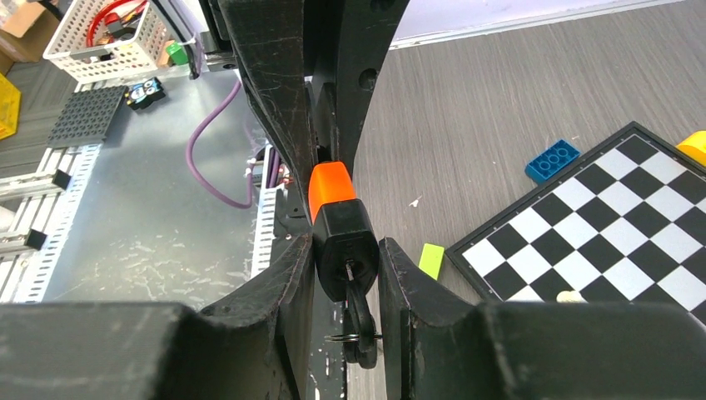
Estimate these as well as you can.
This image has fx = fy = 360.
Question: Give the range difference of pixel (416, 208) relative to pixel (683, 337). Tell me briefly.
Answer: About 466 mm further away.

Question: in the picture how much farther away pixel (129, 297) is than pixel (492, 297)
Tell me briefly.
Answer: It's 105 mm farther away.

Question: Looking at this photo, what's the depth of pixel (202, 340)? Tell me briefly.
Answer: Pixel (202, 340) sits about 40 mm away.

